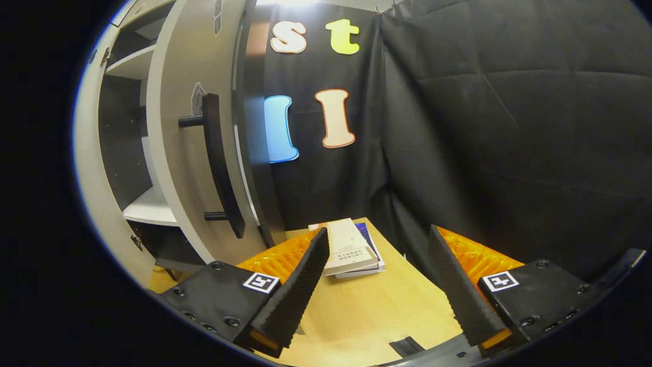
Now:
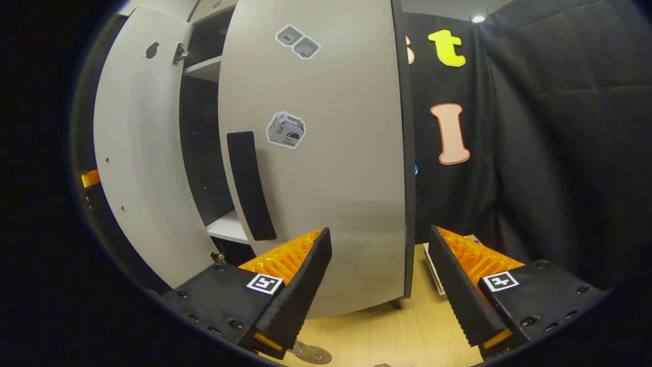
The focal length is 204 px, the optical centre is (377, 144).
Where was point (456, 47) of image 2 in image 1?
[353, 35]
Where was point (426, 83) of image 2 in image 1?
[314, 70]
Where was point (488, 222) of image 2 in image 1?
[383, 205]
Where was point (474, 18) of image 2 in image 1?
[380, 9]
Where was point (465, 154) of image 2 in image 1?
[350, 138]
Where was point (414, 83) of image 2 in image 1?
[300, 69]
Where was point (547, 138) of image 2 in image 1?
[431, 121]
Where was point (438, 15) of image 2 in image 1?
[343, 5]
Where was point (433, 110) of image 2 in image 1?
[318, 95]
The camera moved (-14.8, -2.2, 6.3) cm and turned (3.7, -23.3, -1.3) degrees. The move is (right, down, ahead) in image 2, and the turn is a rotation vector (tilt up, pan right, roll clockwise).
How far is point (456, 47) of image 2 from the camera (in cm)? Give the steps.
Match in image 1: (353, 35)
Lens distortion: too large to triangulate
Depth ≈ 97.3 cm
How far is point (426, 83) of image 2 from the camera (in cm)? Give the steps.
Match in image 1: (314, 70)
Lens distortion: too large to triangulate
Depth ≈ 91.2 cm
